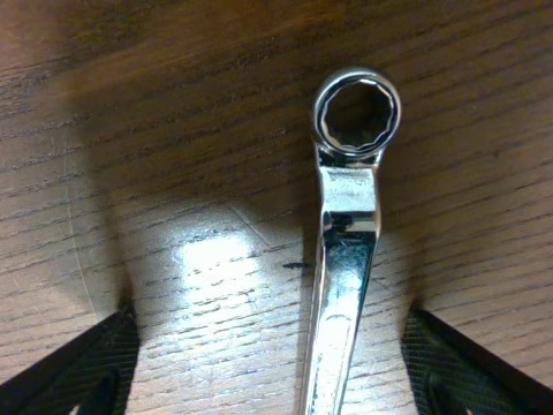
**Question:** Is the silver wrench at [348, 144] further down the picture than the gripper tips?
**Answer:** no

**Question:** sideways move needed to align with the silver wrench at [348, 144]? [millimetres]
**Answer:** right 16 millimetres

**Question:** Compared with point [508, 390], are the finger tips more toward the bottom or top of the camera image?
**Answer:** top

